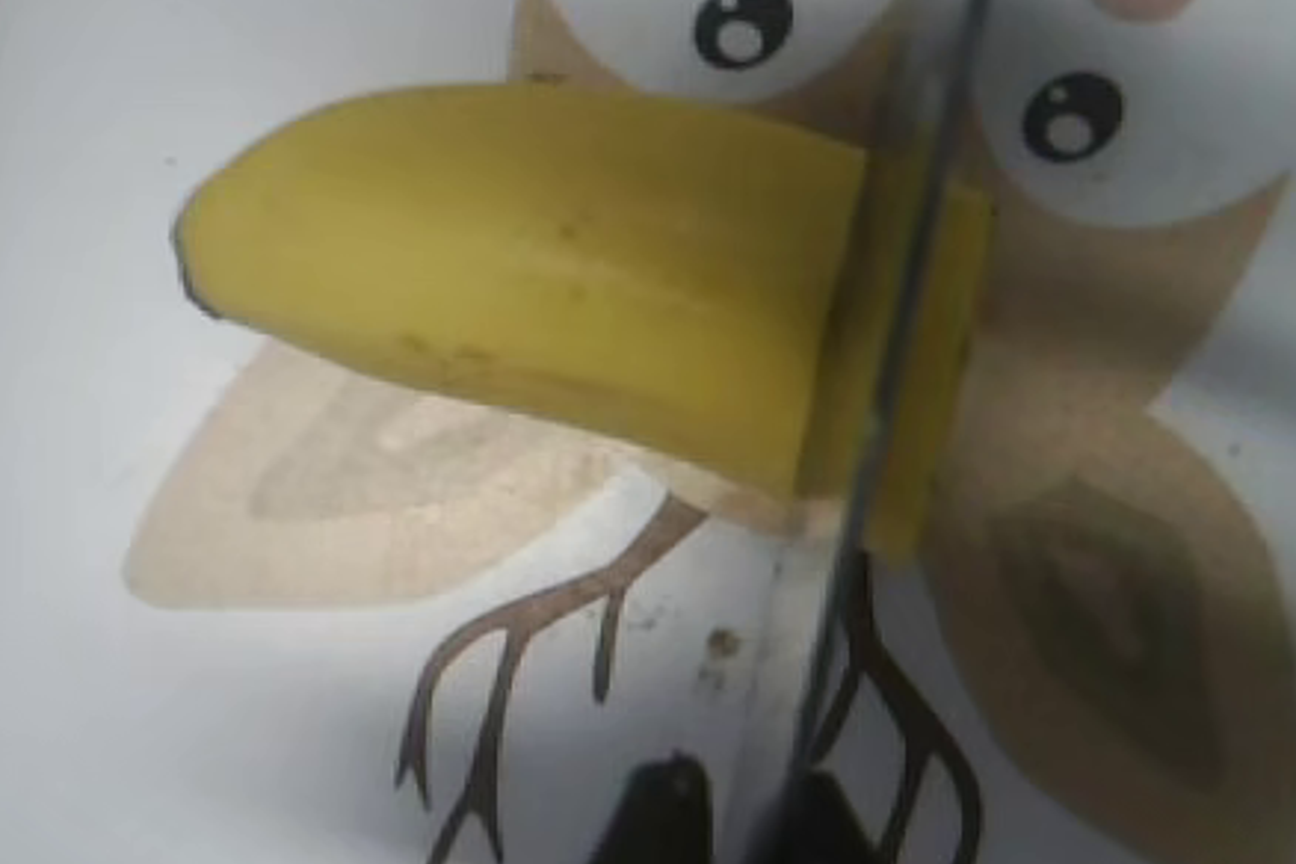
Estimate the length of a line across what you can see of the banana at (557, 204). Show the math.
Real size ≈ 3.1 cm
Opposite edges: (497, 403), (592, 92)
Size in pixels = √((592 - 497)² + (403 - 92)²) = 325 px
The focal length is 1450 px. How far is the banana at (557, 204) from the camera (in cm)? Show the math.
Depth = focal length · real size / size in pixels = 1450 · 3.1 / 325 = 13.8 cm
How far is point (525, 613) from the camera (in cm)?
16.7
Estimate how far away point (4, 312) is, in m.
0.17
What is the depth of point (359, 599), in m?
0.17
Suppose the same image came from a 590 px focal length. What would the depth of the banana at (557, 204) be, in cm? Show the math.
Depth = focal length · real size / size in pixels = 590 · 3.1 / 325 = 5.6 cm
